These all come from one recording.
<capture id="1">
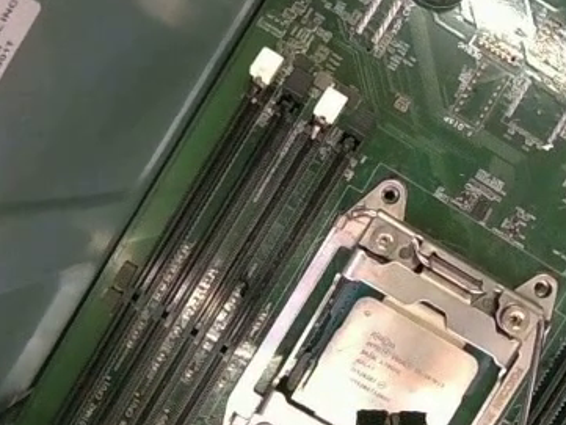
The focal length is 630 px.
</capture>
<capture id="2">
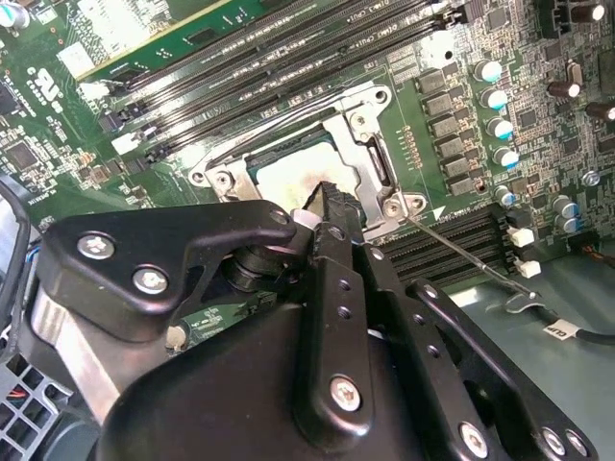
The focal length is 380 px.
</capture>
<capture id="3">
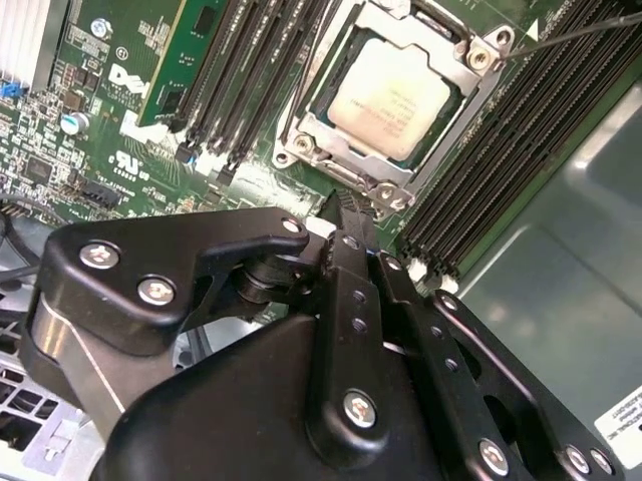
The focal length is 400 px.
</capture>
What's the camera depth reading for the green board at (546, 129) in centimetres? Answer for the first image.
18.3

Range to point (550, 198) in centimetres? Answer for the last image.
19.1

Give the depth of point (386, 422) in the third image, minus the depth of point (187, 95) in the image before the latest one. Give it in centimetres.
-10.5

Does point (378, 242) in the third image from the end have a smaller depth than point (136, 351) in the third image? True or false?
false

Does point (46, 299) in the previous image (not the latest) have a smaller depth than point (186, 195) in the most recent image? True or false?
true

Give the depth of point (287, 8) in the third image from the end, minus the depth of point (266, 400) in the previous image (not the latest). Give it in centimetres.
12.4

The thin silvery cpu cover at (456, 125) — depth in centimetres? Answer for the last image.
18.2

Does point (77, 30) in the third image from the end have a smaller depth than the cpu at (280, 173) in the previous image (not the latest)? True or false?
true

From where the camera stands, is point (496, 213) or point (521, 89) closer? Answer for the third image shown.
point (521, 89)

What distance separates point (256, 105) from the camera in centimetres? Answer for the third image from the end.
18.3

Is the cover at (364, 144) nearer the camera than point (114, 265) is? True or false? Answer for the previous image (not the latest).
false

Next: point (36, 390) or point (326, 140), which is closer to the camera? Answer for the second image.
point (326, 140)

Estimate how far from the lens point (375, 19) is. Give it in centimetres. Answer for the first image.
18.4

